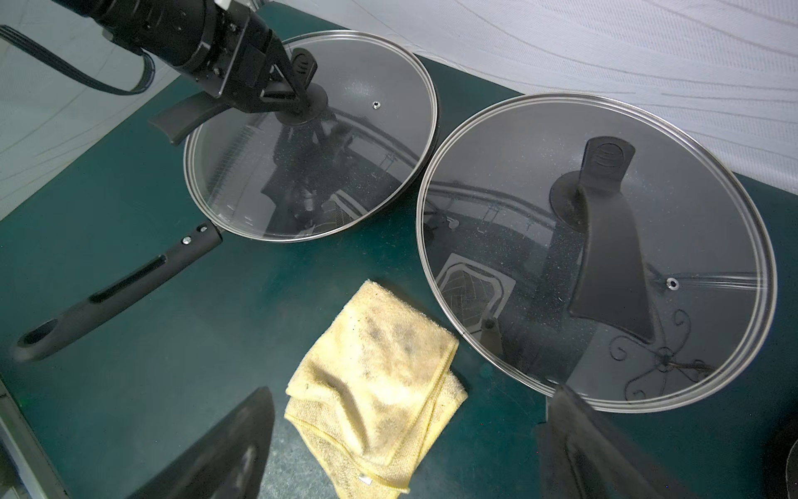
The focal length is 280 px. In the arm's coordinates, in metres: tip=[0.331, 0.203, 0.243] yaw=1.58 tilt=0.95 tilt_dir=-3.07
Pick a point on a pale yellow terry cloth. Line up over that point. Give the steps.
Pale yellow terry cloth: pixel (375, 392)
Where the gripper would land: (422, 404)
Offset right in the picture ≈ -0.050 m
Offset up in the picture ≈ 0.009 m
Picture right, in the arm's axes = (cos(yaw), sin(yaw)) = (cos(1.58), sin(1.58)) = (-0.009, 1.000)
Picture up, in the arm's axes = (-sin(yaw), cos(yaw)) = (-1.000, -0.009)
Move = offset right · picture right + offset up · picture up = -0.050 · (-0.009, 1.000) + 0.009 · (-1.000, -0.009) = (-0.009, -0.050) m
Target = tip + move = (0.331, 0.203) + (-0.009, -0.050) = (0.322, 0.153) m
Length of the move = √((-0.009)² + (-0.050)²) = 0.051 m
Lined up before moving (within 0.02 m)? 0.051 ≥ 0.02, so no
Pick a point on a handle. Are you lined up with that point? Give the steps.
Handle: pixel (89, 312)
Where the gripper would land: (422, 404)
Offset right in the picture ≈ -0.295 m
Offset up in the picture ≈ 0.064 m
Picture right, in the arm's axes = (cos(yaw), sin(yaw)) = (cos(1.58), sin(1.58)) = (-0.009, 1.000)
Picture up, in the arm's axes = (-sin(yaw), cos(yaw)) = (-1.000, -0.009)
Move = offset right · picture right + offset up · picture up = -0.295 · (-0.009, 1.000) + 0.064 · (-1.000, -0.009) = (-0.061, -0.296) m
Target = tip + move = (0.331, 0.203) + (-0.061, -0.296) = (0.270, -0.093) m
Length of the move = √((-0.061)² + (-0.296)²) = 0.302 m
Lined up (within 0.02 m)? 0.302 ≥ 0.02, so no
